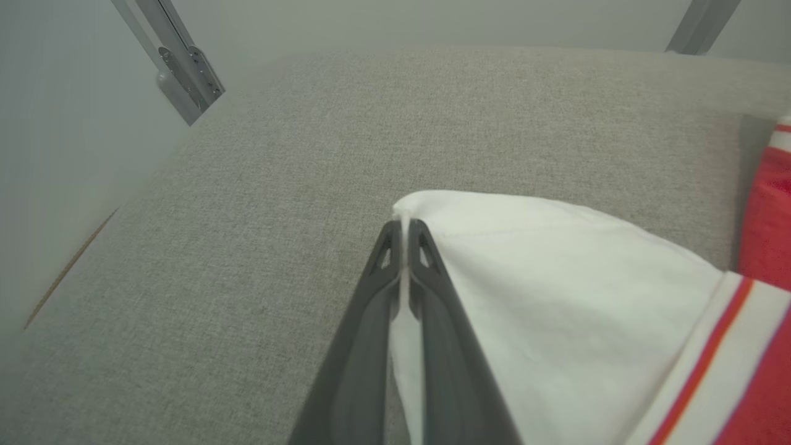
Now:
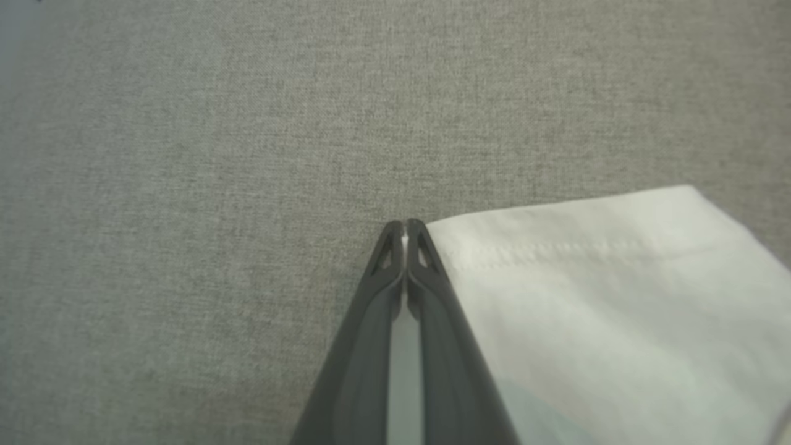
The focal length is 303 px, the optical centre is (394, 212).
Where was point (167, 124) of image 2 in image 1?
[300, 175]
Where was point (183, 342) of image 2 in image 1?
[289, 291]
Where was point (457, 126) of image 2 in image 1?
[472, 187]
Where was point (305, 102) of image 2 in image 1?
[384, 170]
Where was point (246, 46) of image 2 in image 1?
[353, 141]
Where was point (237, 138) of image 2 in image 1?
[342, 184]
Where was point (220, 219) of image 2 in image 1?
[325, 224]
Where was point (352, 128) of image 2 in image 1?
[411, 184]
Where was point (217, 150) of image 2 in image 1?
[329, 189]
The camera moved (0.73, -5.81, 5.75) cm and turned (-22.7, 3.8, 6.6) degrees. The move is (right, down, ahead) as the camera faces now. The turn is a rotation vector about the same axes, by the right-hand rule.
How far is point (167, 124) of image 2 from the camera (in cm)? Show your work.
Match in image 1: (300, 175)
Lens distortion: small
Corrected for the turn = (300, 175) rotated by (22.7, -3.8, -6.6) degrees = (251, 52)
Parallax in x = 251 - 167 = 84 px
Pixels from centre = 251 - 394 = -143 px
Depth = (focal length * move right - pixels from centre * move ahead) / parallax = (303 * 0.73 - (-143) * 5.75) / 84 = (221.19 - (-822.25)) / 84 = 1043.44 / 84 = 12.4 cm
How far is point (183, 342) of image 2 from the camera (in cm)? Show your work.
Match in image 1: (289, 291)
Lens distortion: small
Corrected for the turn = (289, 291) rotated by (22.7, -3.8, -6.6) degrees = (272, 182)
Parallax in y = 182 - 342 = -160 px
Pixels from centre = 182 - 212 = -30 px
Depth = (focal length * move down - pixels from centre * move ahead) / parallax = (303 * (-5.81) - (-30) * 5.75) / (-160) = (-1760.43 - (-172.5)) / (-160) = -1587.93 / (-160) = 9.9 cm
